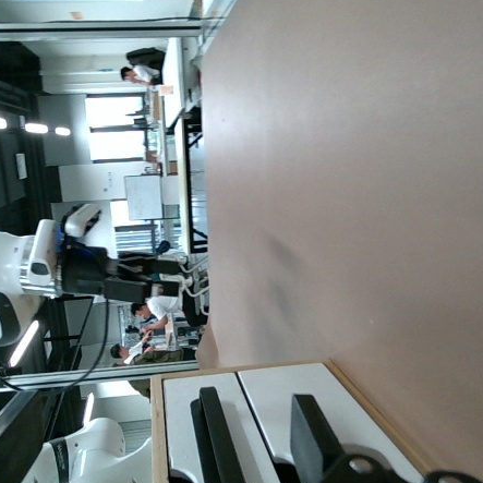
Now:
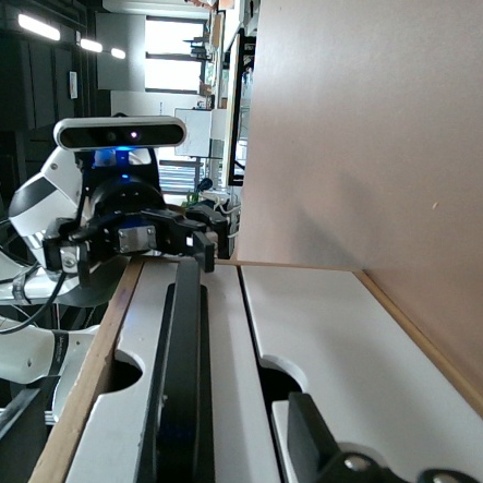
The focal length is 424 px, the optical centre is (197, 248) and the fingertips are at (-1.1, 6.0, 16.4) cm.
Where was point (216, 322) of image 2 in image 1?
[235, 430]
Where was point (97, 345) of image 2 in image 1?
[157, 468]
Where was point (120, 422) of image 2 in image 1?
out of view
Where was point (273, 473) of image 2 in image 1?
out of view
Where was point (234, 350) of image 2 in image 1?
[254, 454]
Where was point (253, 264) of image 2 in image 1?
[246, 368]
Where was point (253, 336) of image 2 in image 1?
[263, 438]
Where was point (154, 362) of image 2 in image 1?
[203, 475]
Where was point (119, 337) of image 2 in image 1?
[169, 458]
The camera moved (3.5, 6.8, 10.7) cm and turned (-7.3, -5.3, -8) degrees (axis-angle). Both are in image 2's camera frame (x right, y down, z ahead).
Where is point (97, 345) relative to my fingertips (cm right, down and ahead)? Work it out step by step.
In image 1: (157, 468)
Lens distortion: small
With the camera's turn undone = (157, 468) rotated by (7.3, 5.3, 8) degrees = (173, 398)
Disparity in x = 173 − 97 = 76 px
Pixels from centre = 173 − 197 = -24 px
Depth = (focal length × move right − pixels from centre × move ahead) ÷ disparity = (424 × 3.5 − (-24) × 10.7) ÷ 76 = (1484 − (-256.8)) ÷ 76 = 1740.8 ÷ 76 = 22.9 cm
Right of the camera = (x − centre x) × depth ÷ focal length = (97 − 197) × 22.9 ÷ 424 = -5.4 cm
Down from the camera = (y − centre y) × depth ÷ focal length = (345 − 248) × 22.9 ÷ 424 = 5.2 cm
From the fingertips = (right, down, depth) − fingertips = (-5.4, 5.2, 22.9) − (-1.1, 6.0, 16.4) = (-4.3, -0.8, 6.5) cm
Would closing now pinch that exact spot? no
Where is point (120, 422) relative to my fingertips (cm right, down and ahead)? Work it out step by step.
In image 1: out of view, so can't triangulate
Depth ≈ 17.8 cm
Right of the camera = (x − centre x) × depth ÷ focal length = (120 − 197) × 17.8 ÷ 424 = -3.2 cm
Down from the camera = (y − centre y) × depth ÷ focal length = (422 − 248) × 17.8 ÷ 424 = 7.3 cm
From the fingertips = (right, down, depth) − fingertips = (-3.2, 7.3, 17.8) − (-1.1, 6.0, 16.4) = (-2.1, 1.3, 1.4) cm
Would closing now pinch that exact spot? maybe
